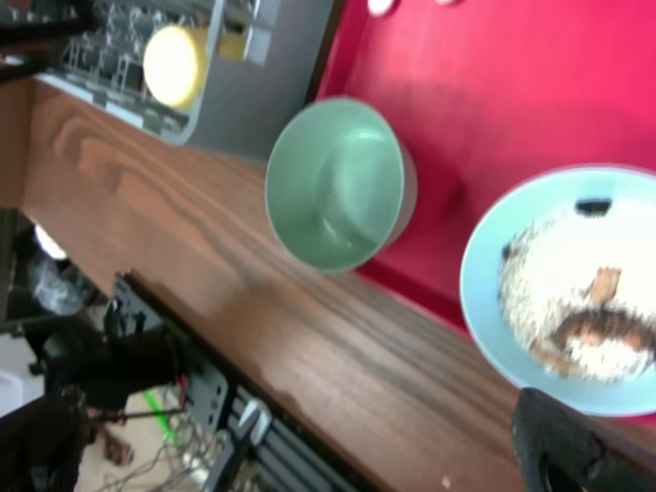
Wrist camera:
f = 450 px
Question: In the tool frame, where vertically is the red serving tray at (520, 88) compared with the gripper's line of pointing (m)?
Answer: up by 0.046

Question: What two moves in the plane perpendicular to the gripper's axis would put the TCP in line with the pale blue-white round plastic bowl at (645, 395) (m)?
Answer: right by 0.169, down by 0.086

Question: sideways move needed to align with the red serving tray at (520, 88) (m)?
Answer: right by 0.135

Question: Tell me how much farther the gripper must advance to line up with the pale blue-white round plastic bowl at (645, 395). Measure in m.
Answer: 0.094

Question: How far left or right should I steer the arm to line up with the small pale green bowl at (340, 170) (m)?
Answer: right by 0.032

